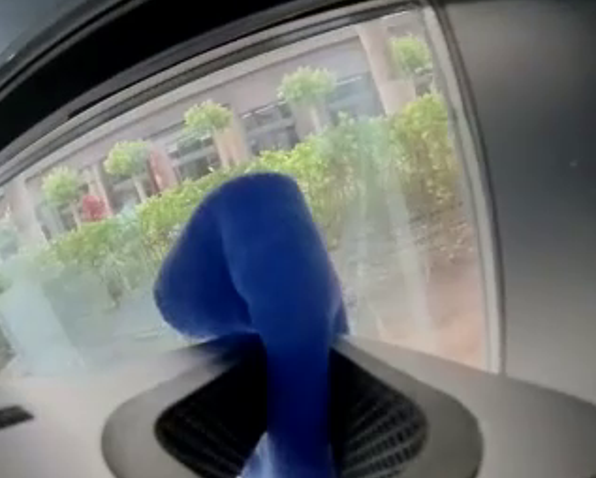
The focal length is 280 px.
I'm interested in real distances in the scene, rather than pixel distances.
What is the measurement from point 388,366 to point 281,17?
136 millimetres

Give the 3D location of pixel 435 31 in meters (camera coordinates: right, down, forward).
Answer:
(0.067, -0.097, 0.104)

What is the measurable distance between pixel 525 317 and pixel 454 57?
0.136 meters

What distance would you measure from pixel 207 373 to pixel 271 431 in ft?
0.134

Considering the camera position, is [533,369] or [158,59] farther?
[533,369]

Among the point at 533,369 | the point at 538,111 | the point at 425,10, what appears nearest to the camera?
the point at 538,111

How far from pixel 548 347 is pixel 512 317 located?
2.6cm

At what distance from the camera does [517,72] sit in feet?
0.252

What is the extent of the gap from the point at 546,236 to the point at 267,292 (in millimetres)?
116

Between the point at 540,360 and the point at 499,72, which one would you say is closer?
the point at 499,72

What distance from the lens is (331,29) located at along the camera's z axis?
11.0 centimetres

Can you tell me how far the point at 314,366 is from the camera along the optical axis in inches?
3.57

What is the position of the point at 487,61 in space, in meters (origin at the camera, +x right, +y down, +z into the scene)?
(0.078, -0.069, 0.087)

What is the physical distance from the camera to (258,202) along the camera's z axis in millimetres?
103

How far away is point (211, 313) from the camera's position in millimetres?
114

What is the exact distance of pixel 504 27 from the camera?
70 millimetres

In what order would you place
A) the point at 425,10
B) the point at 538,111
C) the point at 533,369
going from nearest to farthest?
the point at 538,111, the point at 425,10, the point at 533,369

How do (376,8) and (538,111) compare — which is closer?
(538,111)

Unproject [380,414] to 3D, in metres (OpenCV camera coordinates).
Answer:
(0.023, 0.050, 0.074)

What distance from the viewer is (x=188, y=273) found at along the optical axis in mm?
114

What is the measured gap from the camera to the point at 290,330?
92 millimetres

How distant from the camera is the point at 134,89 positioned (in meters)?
0.114

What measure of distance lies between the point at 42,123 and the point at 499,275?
0.249m
